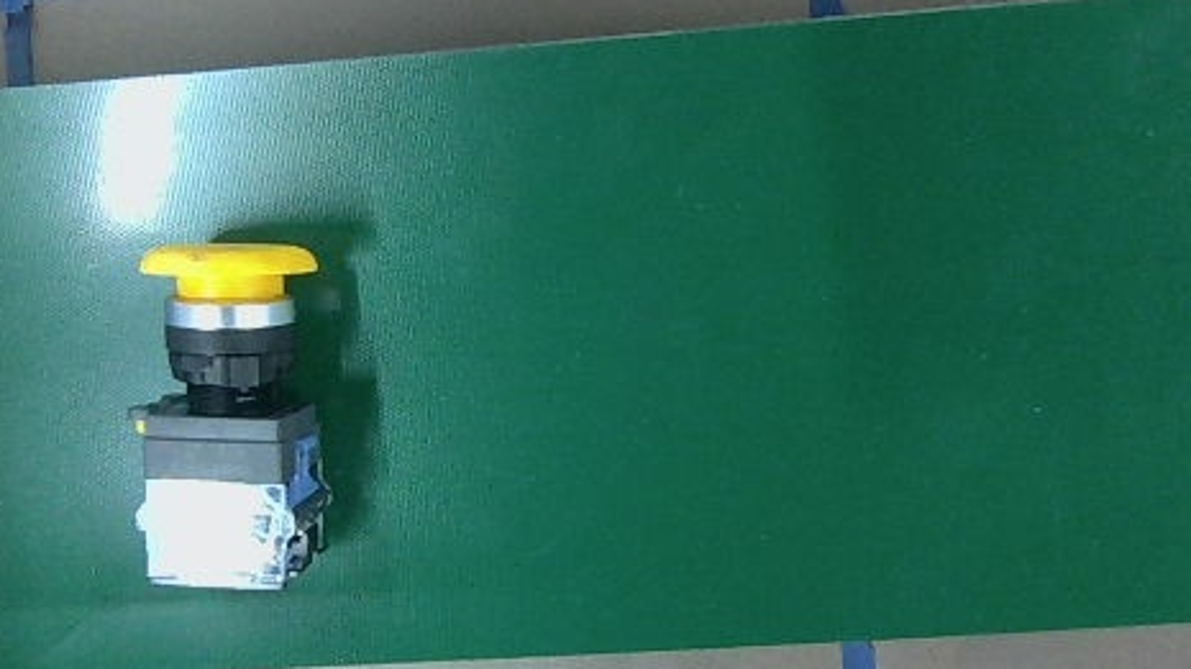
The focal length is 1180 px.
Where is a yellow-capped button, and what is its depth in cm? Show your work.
Position in the image: (218, 270)
Edges: (144, 272), (308, 272)
Apparent span = 308 - 144 = 164 px
Physical span ≈ 3.8 cm
Depth = focal length · physical span / apparent span = 1180 · 3.8 / 164 = 27.3 cm
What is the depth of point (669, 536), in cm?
29.2
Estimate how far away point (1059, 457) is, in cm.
28.4
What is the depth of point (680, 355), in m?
0.29
